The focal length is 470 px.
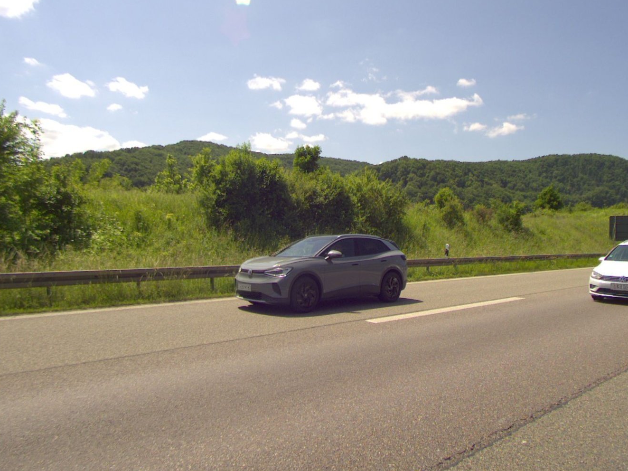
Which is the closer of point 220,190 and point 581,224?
point 220,190

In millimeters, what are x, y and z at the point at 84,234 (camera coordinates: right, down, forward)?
(-8249, -44, 16696)

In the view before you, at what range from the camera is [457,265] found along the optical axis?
2053 cm

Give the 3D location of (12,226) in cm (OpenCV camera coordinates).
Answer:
(-889, -25, 1360)

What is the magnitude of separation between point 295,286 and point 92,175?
24.4 metres

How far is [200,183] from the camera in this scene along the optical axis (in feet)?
64.4

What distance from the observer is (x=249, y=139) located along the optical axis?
66.6 ft

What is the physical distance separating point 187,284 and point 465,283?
9334mm

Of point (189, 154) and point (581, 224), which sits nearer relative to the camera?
point (189, 154)

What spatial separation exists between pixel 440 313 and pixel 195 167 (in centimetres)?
1472

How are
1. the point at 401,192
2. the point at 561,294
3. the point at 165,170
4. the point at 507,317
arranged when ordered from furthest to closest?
the point at 165,170, the point at 401,192, the point at 561,294, the point at 507,317

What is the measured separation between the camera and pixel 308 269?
9664 mm

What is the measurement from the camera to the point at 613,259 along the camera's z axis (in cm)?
1244

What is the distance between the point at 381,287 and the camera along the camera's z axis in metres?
11.2

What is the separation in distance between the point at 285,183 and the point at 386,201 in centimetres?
690

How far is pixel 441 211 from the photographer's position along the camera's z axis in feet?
99.8

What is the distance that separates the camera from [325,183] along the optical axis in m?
23.2

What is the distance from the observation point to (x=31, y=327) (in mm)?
7624

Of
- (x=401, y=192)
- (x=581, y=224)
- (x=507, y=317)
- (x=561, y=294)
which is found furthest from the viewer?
(x=581, y=224)

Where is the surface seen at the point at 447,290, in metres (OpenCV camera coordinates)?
(3.92, 1.55, 14.02)

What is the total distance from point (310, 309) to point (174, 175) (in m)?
20.8

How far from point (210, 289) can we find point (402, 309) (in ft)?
17.0

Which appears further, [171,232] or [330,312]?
[171,232]
